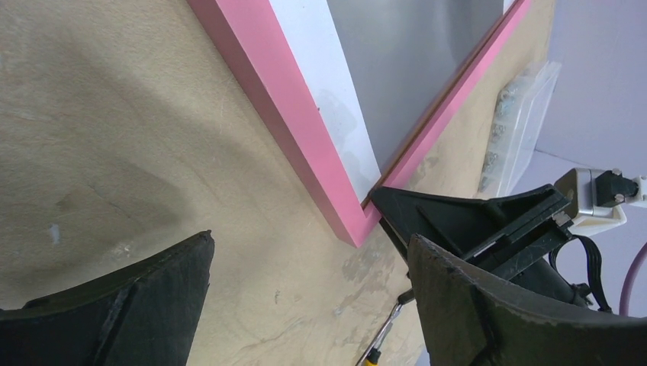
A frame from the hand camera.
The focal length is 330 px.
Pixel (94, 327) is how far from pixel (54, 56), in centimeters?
8.2
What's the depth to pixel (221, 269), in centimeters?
18.3
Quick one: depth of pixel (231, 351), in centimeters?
21.7
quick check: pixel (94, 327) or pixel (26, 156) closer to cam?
pixel (94, 327)
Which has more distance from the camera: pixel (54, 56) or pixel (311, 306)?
pixel (311, 306)
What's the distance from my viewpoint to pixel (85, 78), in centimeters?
10.6
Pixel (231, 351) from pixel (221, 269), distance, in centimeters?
7.2
